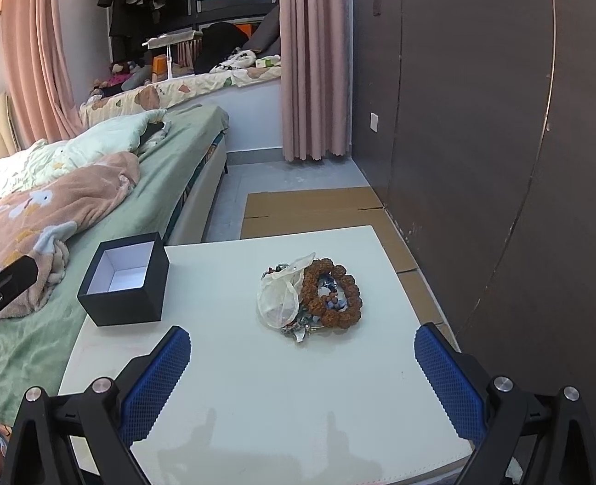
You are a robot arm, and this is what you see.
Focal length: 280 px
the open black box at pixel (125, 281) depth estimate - 37.3 centimetres
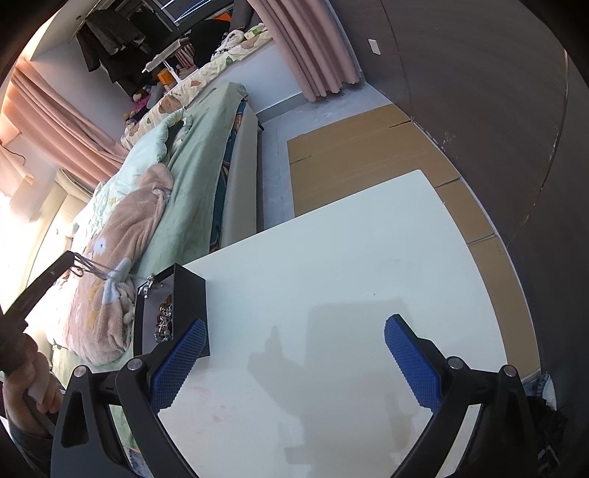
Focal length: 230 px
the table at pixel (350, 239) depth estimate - 24.1 centimetres
